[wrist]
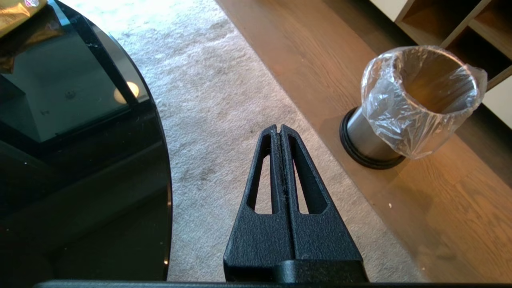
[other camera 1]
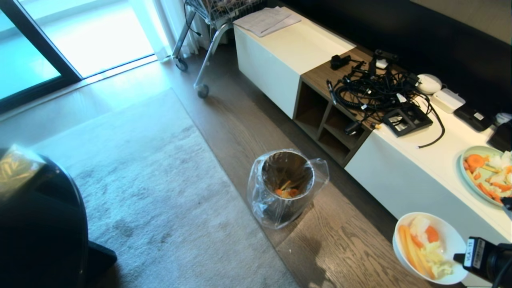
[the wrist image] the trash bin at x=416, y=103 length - 35.8 cm
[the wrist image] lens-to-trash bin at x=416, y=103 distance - 54.7 cm
